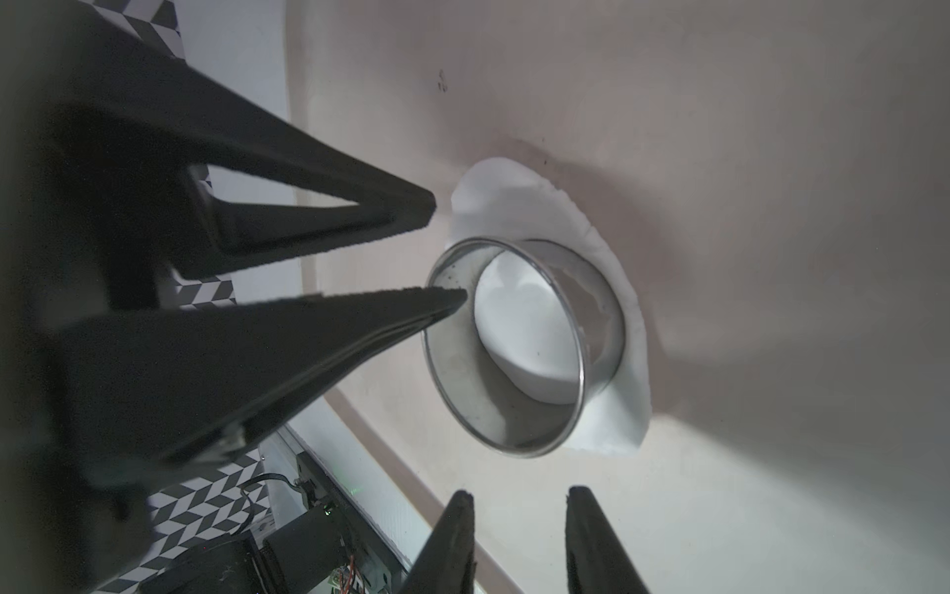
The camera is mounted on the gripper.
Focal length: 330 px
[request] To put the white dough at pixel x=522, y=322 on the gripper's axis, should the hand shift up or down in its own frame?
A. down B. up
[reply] B. up
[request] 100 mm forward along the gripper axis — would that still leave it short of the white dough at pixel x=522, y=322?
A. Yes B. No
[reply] B. No
